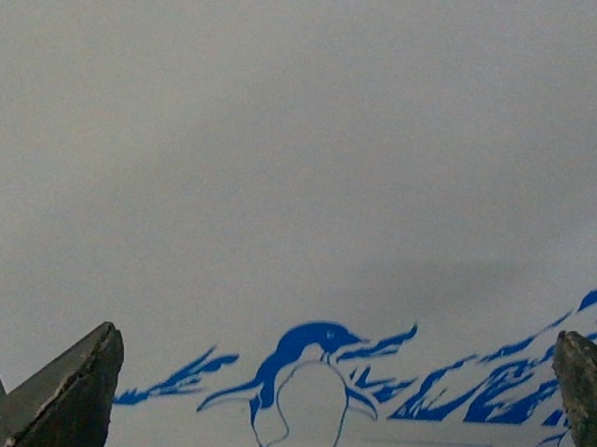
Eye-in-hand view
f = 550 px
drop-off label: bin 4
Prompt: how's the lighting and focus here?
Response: dim, slightly soft focus

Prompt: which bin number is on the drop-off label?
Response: The drop-off label says bin 4.

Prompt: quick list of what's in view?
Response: gripper fingers, pale surface, blue printed artwork

Prompt: For this image, determine the depth of the point at column 164, row 303. (Unit: inches) Leave out the unit.
Response: 10.8

Prompt: Tell me how far into the scene the blue penguin near column 304, row 395 sits, measured from the camera. (Unit: inches) Leave out the unit.
Response: 12.0

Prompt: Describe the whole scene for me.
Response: A mostly blank, pale grey surface fills the view, with a blue print along the bottom showing a penguin and streaky, jagged shapes on both sides. Two dark gripper fingers poke in at the lower left and right edges.

Prompt: How distant is the blue penguin near column 304, row 395 from the point at column 7, row 300? (Unit: inches) Leave out the unit.
Response: 6.6

